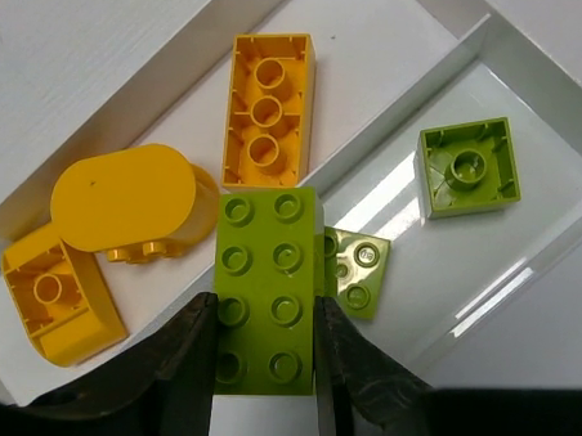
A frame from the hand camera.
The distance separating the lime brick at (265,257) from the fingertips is 15 mm.
